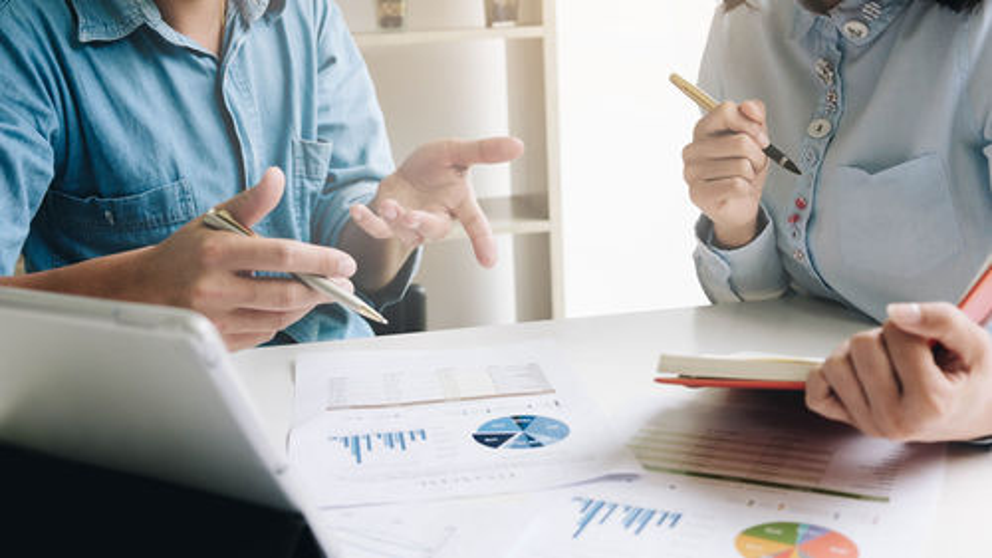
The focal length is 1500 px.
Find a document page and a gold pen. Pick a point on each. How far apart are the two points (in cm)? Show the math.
Document page: pixel (445, 423), depth: about 99.7 cm
Gold pen: pixel (306, 279), depth: about 102.4 cm
Offset across the image: about 13.6 cm
Depth offset = 102.4 - 99.7 = 2.7 cm
Distance = sqrt(offset across the image^2 + depth offset^2) = sqrt(13.6^2 + 2.7^2) = 13.9 cm
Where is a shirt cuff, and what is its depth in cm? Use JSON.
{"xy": [739, 265], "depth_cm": 129.0}
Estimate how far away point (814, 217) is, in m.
1.267
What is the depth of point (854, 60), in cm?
124.4
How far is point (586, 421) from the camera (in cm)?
99.8
